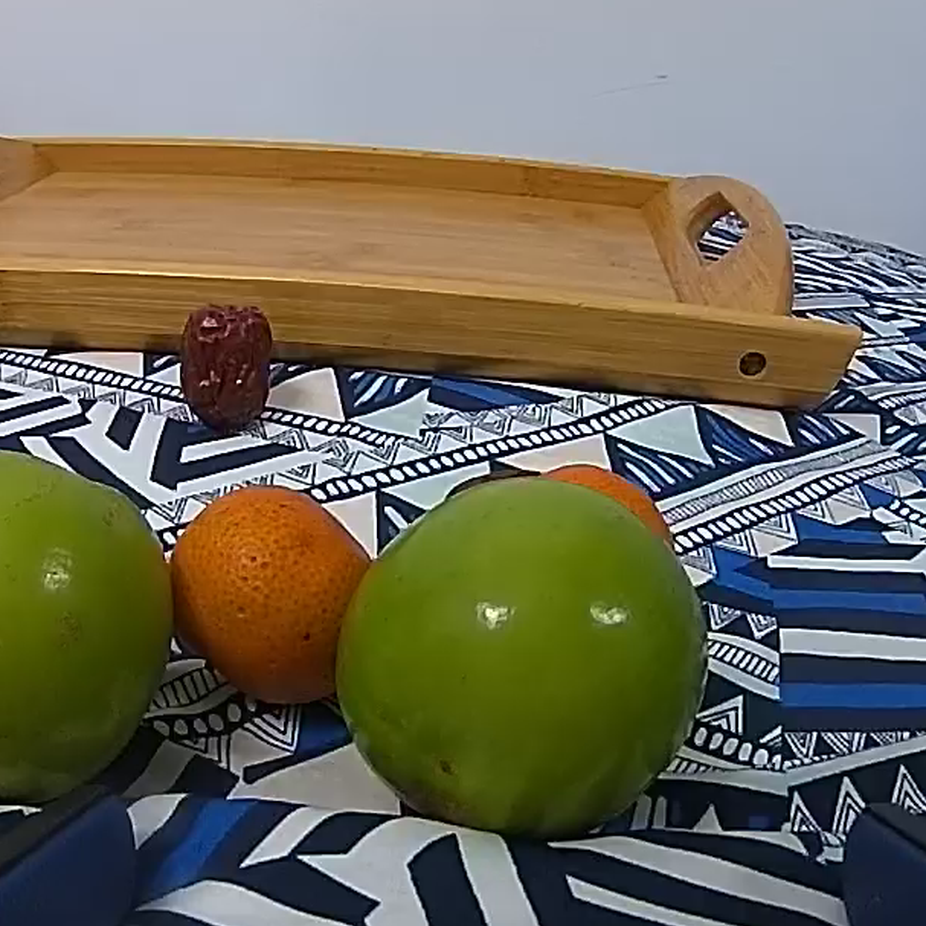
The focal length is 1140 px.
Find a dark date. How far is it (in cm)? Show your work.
Pixel: (229, 342)
Edge pixels: (226, 307), (226, 429)
Size in pixels = 429 - 307 = 122 px
Real size ≈ 3.1 cm
Distance = focal length × real size / size in pixels = 1140 × 3.1 / 122 = 29.0 cm
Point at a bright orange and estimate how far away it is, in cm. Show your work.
Pixel: (263, 569)
Edge pixels: (234, 686), (288, 490)
Size in pixels = √((288 - 234)² + (686 - 490)²) = 203 px
Real size ≈ 3.6 cm
Distance = focal length × real size / size in pixels = 1140 × 3.6 / 203 = 20.2 cm
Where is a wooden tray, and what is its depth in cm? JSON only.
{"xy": [110, 218], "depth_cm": 45.2}
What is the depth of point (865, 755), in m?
0.198
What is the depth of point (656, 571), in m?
0.169
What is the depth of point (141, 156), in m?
0.537
